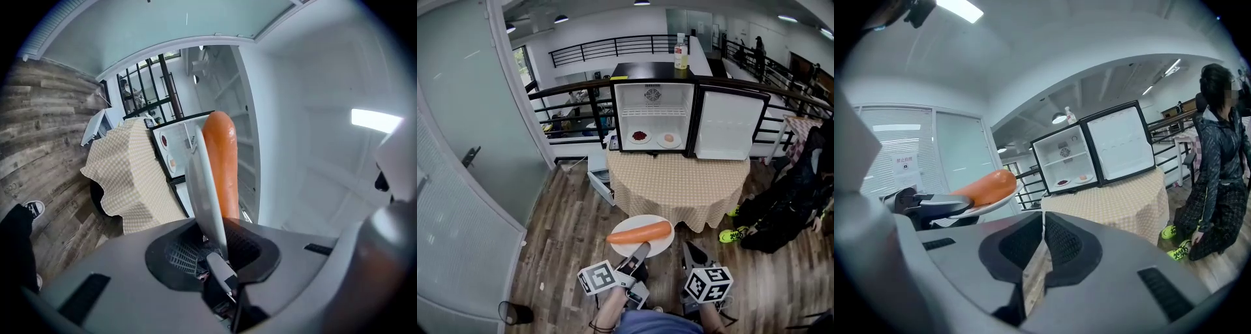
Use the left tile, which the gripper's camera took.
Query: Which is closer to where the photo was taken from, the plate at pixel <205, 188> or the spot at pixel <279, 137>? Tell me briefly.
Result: I'd say the plate at pixel <205, 188>.
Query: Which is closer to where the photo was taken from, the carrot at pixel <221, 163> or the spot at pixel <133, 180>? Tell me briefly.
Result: I'd say the carrot at pixel <221, 163>.
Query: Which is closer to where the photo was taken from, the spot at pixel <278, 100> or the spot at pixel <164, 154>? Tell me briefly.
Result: I'd say the spot at pixel <164, 154>.
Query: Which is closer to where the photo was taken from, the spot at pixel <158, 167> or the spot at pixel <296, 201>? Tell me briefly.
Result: I'd say the spot at pixel <158, 167>.
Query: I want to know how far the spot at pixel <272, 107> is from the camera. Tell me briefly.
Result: Somewhere near 1.463 meters.
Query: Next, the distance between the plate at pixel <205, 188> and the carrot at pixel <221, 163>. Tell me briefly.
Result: Around 0.037 meters, point to point.
